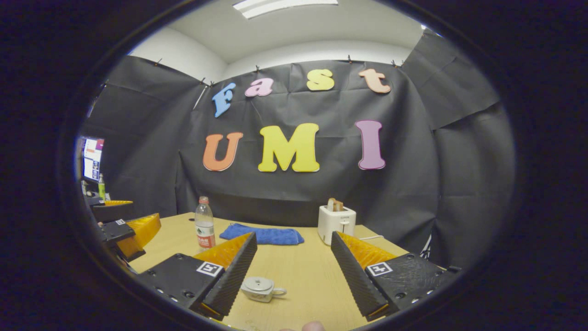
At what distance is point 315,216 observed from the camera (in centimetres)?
73.1

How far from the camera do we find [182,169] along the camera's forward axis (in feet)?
2.894

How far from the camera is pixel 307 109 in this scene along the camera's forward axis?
828 mm

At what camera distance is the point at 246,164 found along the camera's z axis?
2.729 ft

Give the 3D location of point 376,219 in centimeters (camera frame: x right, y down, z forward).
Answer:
(43.7, 30.9, 65.8)

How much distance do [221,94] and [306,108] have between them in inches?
32.05

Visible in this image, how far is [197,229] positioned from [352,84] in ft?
3.914

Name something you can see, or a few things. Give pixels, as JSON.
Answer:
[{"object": "small pale teapot", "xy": [260, 288]}]

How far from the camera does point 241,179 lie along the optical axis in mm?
816

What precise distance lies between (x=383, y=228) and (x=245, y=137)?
1018 mm

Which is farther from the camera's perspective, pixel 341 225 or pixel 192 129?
pixel 192 129

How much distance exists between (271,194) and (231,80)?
1.244 metres

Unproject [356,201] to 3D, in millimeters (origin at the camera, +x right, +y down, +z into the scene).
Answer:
(315, 188, 701)

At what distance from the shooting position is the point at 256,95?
929 mm

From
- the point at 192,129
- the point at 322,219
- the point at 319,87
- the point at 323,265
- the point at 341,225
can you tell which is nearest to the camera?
the point at 323,265

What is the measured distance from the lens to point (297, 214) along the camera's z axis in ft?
2.444

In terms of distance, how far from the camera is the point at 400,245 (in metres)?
0.540

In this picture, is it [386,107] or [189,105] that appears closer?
[386,107]
